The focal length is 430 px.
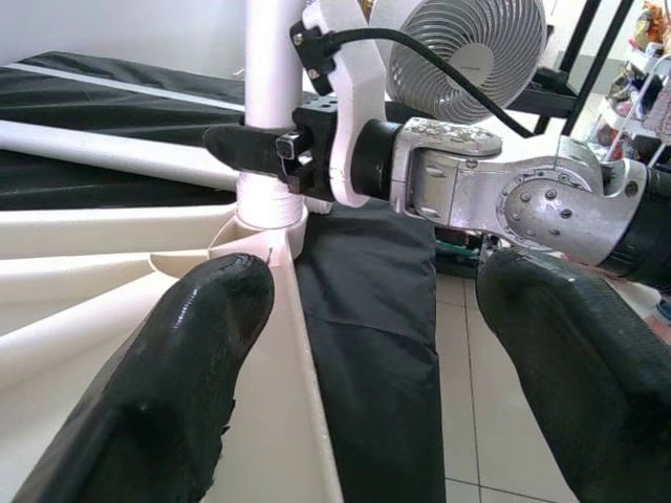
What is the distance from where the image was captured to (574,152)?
0.206 m

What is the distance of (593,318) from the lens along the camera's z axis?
0.065 meters

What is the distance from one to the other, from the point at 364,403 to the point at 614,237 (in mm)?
161

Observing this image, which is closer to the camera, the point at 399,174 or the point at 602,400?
the point at 602,400

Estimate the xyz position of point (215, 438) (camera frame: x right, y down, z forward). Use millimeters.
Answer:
(-20, 30, 71)

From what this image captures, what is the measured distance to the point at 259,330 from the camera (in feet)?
0.305

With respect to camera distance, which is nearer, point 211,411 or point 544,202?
point 211,411

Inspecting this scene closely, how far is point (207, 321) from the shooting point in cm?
7.1

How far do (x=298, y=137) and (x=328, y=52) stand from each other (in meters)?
0.049

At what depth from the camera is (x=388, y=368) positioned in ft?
0.919

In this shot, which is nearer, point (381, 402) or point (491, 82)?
point (381, 402)

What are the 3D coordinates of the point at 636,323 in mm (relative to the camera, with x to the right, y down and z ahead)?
(44, 10, 64)

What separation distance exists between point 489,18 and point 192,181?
0.409 metres

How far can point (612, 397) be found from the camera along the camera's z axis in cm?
6.1

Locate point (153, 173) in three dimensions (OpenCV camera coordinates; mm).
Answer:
(-190, -82, 438)

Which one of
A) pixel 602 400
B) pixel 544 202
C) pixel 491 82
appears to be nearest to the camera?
pixel 602 400

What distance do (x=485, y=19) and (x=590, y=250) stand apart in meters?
0.437

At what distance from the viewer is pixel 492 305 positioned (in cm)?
9.4

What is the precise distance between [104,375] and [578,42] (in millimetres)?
1138

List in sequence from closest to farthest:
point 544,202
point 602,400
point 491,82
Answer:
1. point 602,400
2. point 544,202
3. point 491,82

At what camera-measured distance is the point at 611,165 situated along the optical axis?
0.219 meters

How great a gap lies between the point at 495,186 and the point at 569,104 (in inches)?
32.54

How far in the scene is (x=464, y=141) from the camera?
22.7cm
